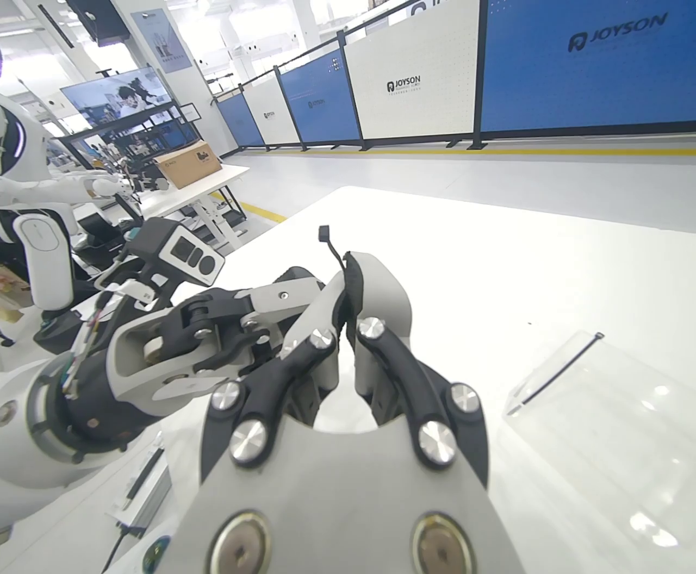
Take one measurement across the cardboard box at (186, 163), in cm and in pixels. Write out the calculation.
Physical size ≈ 29.1 cm
Opposite edges: (164, 174), (212, 152)
Size in the image = √((212 − 164)² + (174 − 152)²) = 53 px
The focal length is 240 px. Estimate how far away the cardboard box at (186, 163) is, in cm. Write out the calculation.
Distance = focal length × physical size / size in the image = 240 × 29.1 / 53 = 131.8 cm
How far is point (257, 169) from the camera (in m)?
3.51
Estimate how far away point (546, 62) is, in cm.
152.4
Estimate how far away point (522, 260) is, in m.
0.33
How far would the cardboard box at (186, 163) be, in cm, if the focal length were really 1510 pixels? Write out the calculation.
Distance = focal length × physical size / size in the image = 1510 × 29.1 / 53 = 829.1 cm
